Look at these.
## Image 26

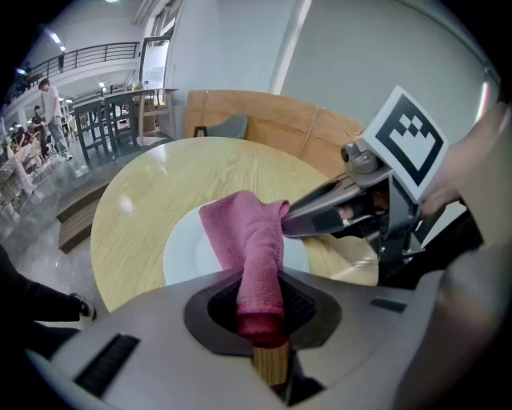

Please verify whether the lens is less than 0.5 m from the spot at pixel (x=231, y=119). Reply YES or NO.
NO
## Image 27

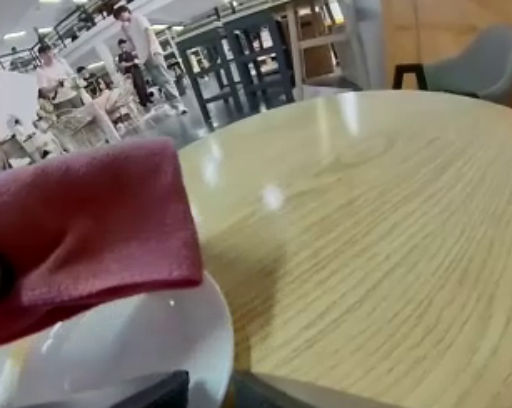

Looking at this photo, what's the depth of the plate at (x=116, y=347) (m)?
It's about 0.119 m away.
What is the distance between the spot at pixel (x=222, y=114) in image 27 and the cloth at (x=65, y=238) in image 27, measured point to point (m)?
The distance is about 2.641 m.
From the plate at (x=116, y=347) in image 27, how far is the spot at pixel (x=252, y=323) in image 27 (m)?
approx 0.086 m
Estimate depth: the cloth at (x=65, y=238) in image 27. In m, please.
Estimated at 0.093 m.
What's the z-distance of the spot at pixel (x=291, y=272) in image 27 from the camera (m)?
I'd estimate 0.145 m.
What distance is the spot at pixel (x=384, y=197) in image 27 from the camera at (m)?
Somewhere near 0.177 m.
